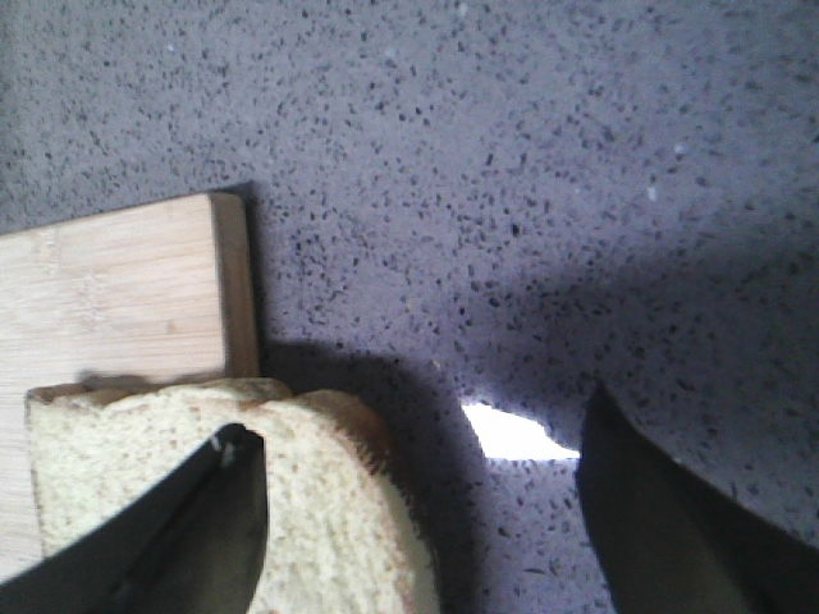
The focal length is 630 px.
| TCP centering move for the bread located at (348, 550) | 1.8 centimetres to the left, then 4.9 centimetres down |
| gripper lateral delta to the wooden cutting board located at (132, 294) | 9.8 centimetres to the left |
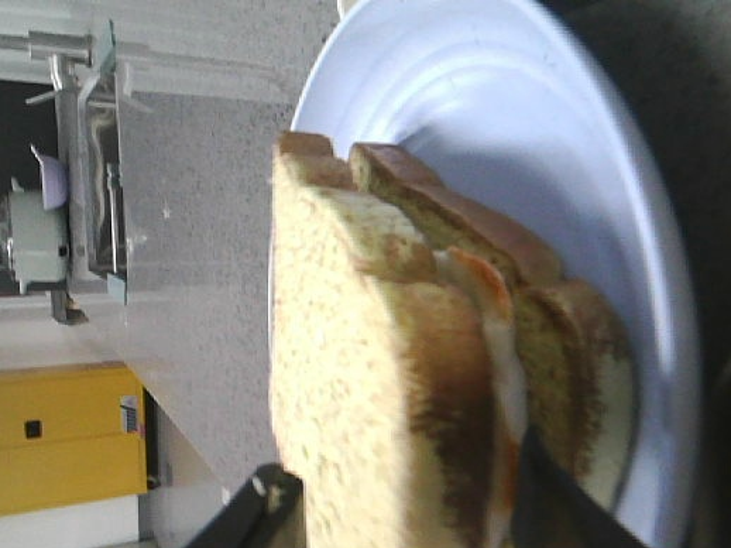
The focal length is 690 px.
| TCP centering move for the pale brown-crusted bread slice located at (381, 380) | 0.5 centimetres to the left, then 1.5 centimetres up |
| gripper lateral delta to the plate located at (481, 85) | 2.2 centimetres to the right |
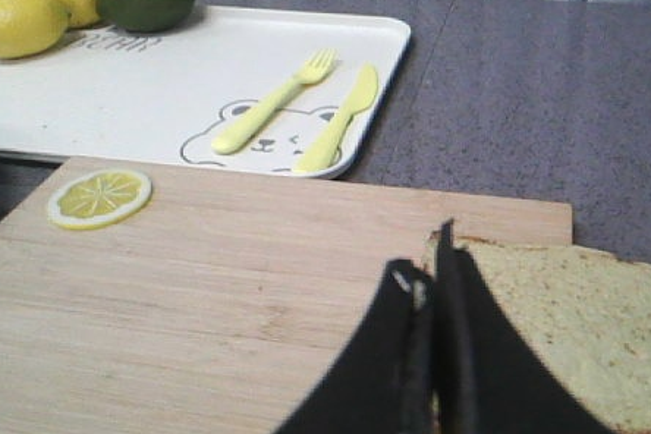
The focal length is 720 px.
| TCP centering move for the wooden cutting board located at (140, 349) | 13.6 centimetres to the left, then 15.5 centimetres down |
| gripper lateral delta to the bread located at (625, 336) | 8.8 centimetres to the right |
